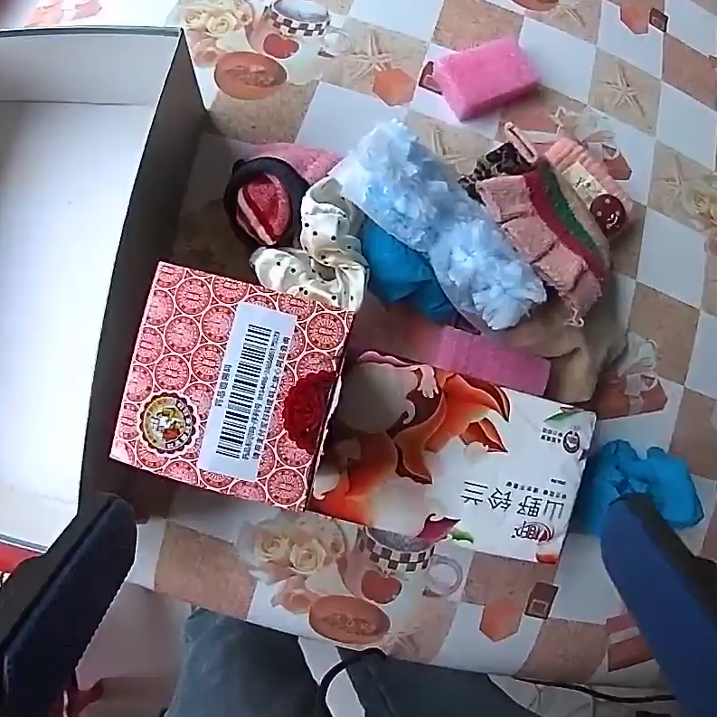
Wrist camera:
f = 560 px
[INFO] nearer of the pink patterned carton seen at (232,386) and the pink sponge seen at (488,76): the pink patterned carton
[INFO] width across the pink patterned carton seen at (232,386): 0.08 metres
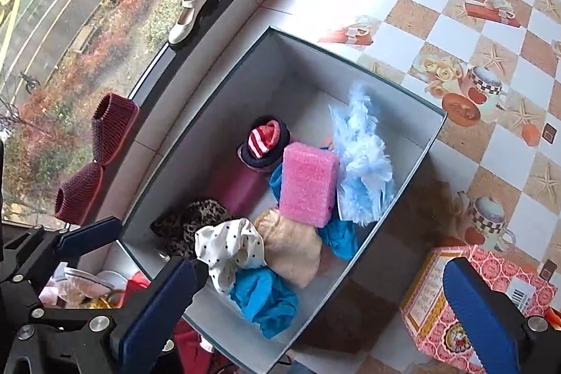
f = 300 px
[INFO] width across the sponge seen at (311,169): 0.05 metres
